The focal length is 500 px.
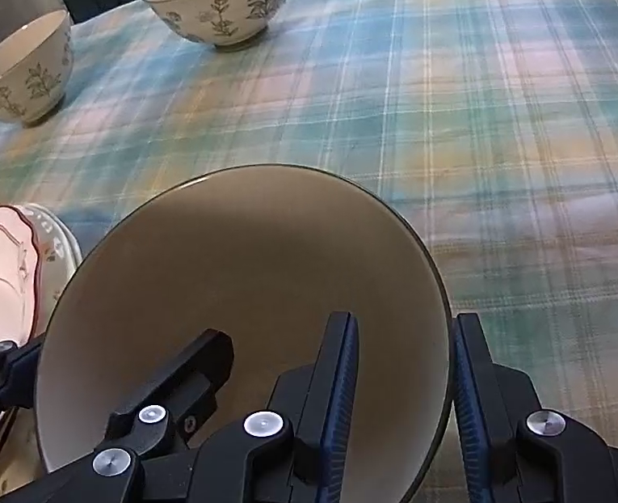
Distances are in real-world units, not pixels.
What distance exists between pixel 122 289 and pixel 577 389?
0.16 metres

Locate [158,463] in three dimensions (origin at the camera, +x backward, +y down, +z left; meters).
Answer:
(-0.081, 0.038, 0.028)

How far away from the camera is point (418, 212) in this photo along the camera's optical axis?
8.83 inches

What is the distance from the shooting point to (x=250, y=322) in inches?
6.68

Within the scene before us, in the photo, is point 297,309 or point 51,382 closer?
point 51,382

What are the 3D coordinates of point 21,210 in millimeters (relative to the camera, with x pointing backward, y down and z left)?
(-226, -17, 149)

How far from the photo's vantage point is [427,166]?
0.24 metres

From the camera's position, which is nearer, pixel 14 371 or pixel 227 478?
pixel 227 478

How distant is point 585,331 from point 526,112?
0.13 meters

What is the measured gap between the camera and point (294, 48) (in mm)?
345

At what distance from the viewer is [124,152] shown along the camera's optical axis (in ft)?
1.06

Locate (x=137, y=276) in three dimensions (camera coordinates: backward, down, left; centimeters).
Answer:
(-16.7, 1.0, 6.0)

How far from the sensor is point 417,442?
0.335 feet

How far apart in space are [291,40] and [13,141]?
0.28m

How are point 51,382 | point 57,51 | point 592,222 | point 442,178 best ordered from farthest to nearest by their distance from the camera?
point 57,51 > point 442,178 > point 592,222 > point 51,382

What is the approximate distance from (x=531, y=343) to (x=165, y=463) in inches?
5.59

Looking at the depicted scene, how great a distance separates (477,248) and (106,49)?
0.43 m

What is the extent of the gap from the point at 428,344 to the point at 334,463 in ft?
0.14

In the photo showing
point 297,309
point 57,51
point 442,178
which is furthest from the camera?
point 57,51

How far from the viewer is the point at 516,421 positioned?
0.08 meters

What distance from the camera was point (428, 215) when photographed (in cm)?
22.2

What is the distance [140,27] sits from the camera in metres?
0.46

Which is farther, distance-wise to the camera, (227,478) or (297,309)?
(297,309)
